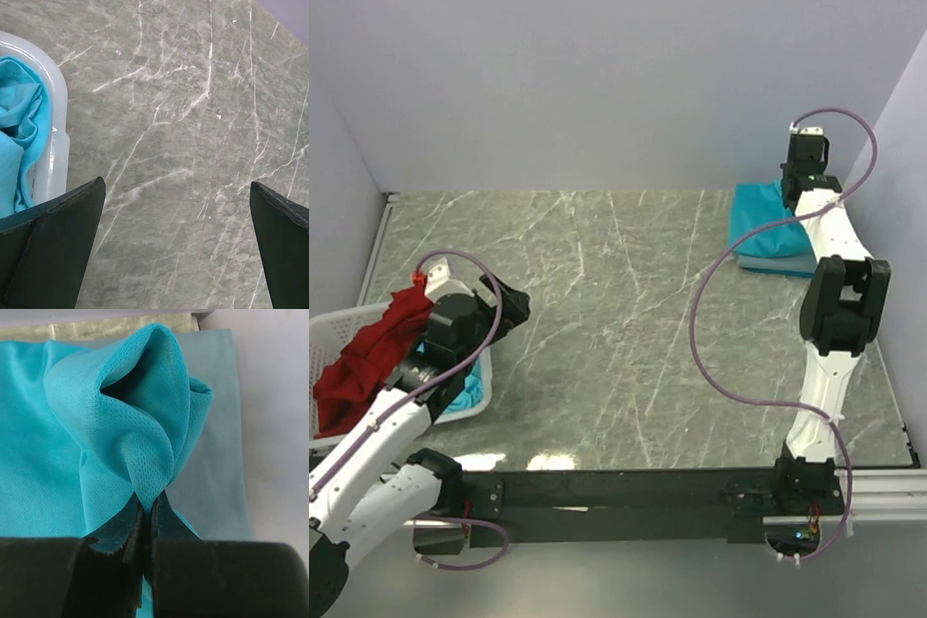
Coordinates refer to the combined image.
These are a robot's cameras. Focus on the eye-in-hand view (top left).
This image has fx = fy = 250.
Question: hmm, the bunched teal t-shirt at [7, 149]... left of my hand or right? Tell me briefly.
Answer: Left!

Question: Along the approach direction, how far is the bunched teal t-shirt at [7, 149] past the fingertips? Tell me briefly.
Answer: Around 9 millimeters to go.

